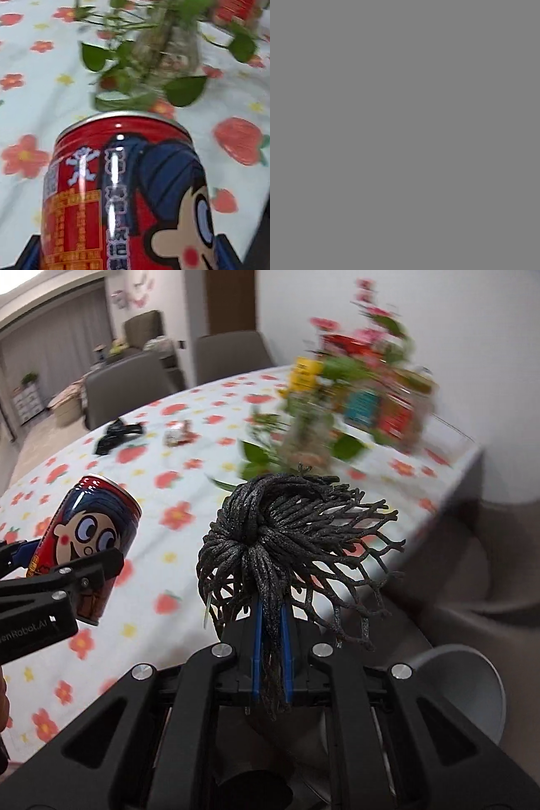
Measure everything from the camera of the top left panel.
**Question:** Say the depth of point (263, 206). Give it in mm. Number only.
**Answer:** 323

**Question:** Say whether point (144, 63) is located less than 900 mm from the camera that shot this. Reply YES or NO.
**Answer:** YES

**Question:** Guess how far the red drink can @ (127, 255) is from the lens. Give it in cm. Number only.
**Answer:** 8.2

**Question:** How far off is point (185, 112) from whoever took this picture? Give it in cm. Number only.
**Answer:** 39.9

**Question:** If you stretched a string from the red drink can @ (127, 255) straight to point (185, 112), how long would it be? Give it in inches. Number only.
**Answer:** 13.0

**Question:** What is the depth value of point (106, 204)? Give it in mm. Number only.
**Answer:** 89

